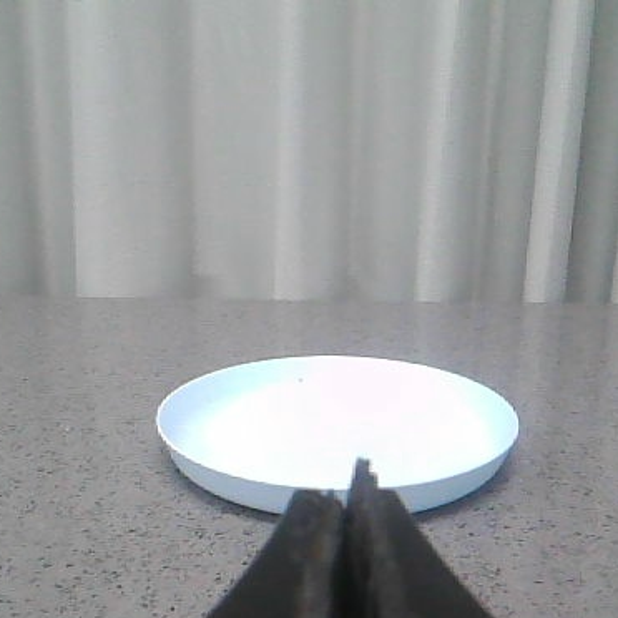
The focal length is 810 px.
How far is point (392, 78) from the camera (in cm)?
72.8
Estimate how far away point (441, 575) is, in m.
0.094
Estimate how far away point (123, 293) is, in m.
0.748
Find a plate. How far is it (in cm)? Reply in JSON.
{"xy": [336, 429], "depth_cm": 45.2}
